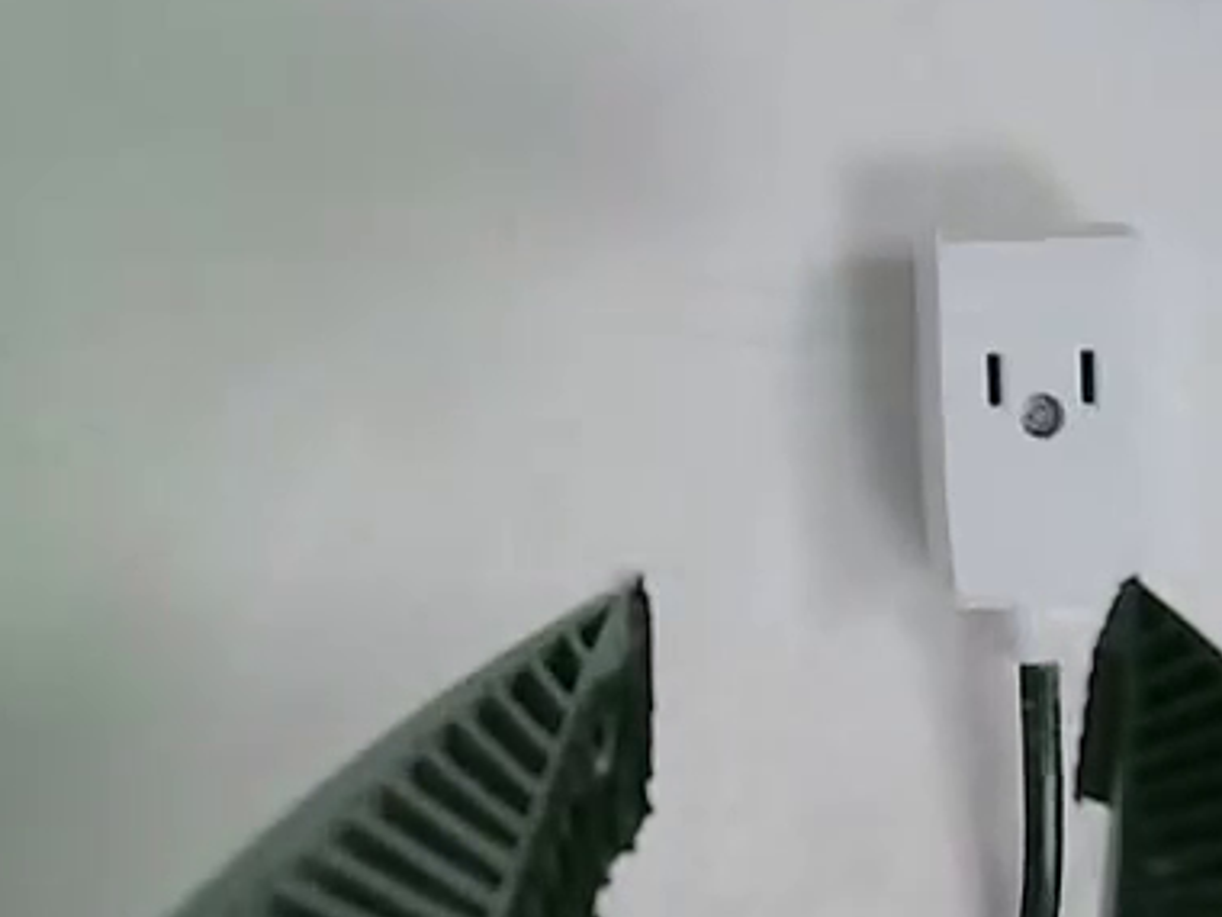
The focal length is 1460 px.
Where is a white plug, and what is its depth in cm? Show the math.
Position in the image: (1033, 329)
Edge pixels: (1028, 242), (1042, 615)
Size in the image = sqrt((1042 - 1028)^2 + (615 - 242)^2) = 373 px
Actual size ≈ 4.7 cm
Depth = focal length * actual size / size in the image = 1460 * 4.7 / 373 = 18.4 cm
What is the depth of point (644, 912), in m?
0.191
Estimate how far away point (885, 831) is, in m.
0.190
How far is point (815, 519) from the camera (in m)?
0.188
